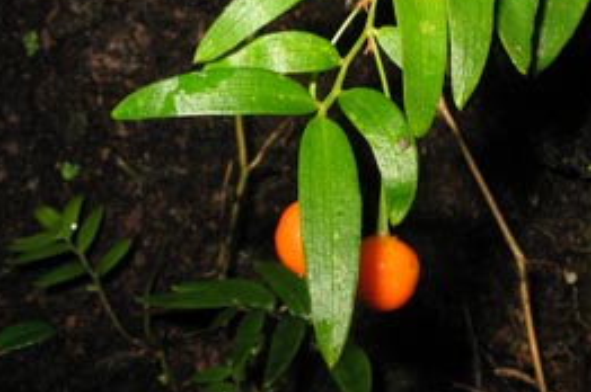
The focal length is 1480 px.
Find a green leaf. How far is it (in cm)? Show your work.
Location: (330, 230)
Edges: (325, 118), (334, 363)
Size in pixels = √((334 - 325)² + (363 - 118)²) = 245 px
Real size ≈ 4.5 cm
Distance from the camera = focal length × real size / size in pixels = 1480 × 4.5 / 245 = 27.2 cm
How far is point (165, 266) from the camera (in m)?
0.401
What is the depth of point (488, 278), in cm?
38.8
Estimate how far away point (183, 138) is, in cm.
39.4
